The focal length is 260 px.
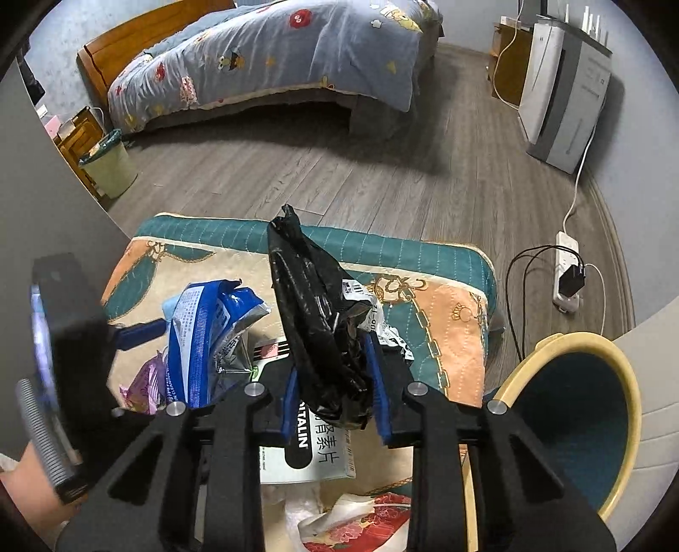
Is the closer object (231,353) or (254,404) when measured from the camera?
(254,404)

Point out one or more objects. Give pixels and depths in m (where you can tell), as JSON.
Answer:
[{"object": "yellow-rimmed bin", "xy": [594, 424]}, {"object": "white medicine box", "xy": [316, 450], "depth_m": 0.139}, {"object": "crumpled black plastic bag", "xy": [316, 322], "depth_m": 0.097}, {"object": "quilted cushion", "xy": [450, 310], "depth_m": 0.222}]

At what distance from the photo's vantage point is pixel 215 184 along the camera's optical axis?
2.516 feet

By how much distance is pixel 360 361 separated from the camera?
101mm

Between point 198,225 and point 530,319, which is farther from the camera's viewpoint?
point 530,319

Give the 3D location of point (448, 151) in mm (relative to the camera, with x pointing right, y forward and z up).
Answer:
(370, 733, 416)

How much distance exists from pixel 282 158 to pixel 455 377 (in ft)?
2.646

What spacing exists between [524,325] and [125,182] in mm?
1571

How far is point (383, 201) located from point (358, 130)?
0.334 meters

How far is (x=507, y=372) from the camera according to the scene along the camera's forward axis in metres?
0.398

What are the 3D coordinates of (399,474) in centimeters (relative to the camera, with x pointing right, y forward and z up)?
(5.0, 16.0, -15.6)

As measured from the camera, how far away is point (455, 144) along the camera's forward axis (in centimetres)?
75.5

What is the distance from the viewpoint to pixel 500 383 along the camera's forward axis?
391 mm

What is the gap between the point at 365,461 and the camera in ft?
0.559

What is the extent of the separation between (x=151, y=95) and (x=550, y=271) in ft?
5.995

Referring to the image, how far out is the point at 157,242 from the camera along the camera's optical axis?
315mm

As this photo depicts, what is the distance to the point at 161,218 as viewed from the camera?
1.135ft

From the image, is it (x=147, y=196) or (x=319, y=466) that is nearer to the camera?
(x=319, y=466)
